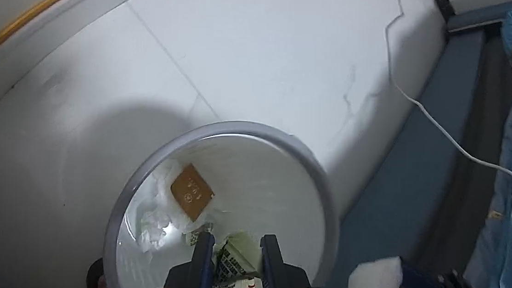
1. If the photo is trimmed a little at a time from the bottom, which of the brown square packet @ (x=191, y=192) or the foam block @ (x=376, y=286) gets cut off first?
the foam block
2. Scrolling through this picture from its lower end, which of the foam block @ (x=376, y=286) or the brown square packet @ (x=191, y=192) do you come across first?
the foam block
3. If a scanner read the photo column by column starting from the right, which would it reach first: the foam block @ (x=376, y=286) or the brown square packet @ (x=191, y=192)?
the foam block
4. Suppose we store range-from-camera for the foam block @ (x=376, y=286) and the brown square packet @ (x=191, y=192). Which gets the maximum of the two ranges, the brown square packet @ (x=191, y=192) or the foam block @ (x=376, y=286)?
the brown square packet
